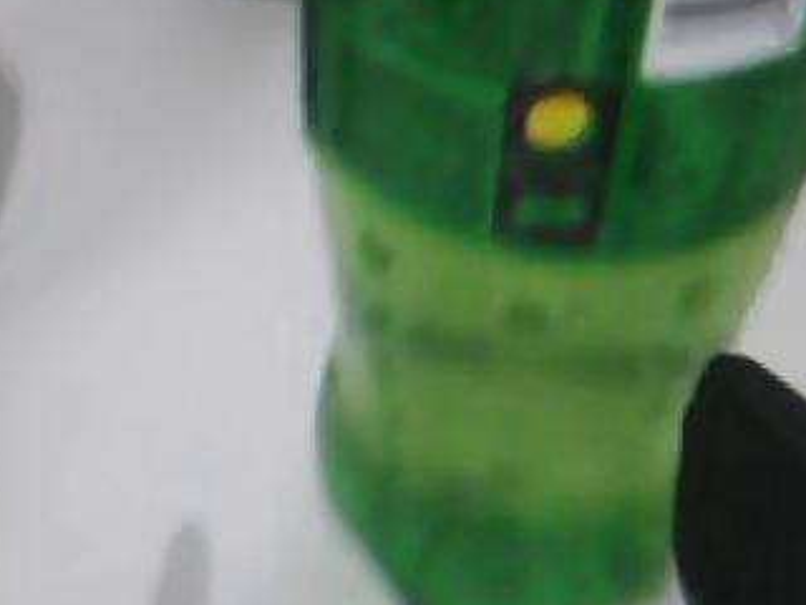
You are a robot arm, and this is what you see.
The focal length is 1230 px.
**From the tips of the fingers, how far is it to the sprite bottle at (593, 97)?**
The fingertips are 1.7 inches from the sprite bottle at (593, 97).

